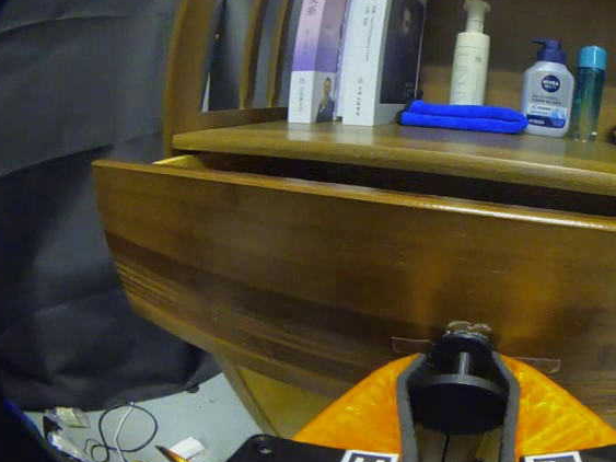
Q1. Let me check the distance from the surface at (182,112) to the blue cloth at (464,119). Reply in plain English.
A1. The surface at (182,112) and the blue cloth at (464,119) sit about 279 mm from each other.

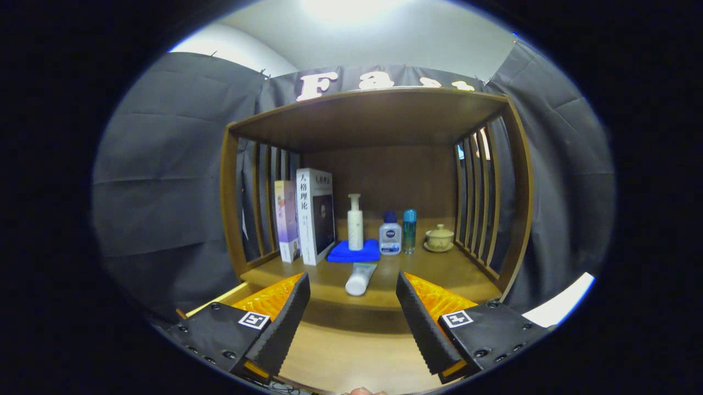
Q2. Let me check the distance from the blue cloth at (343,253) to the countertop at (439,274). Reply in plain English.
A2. The blue cloth at (343,253) and the countertop at (439,274) sit about 241 mm from each other.

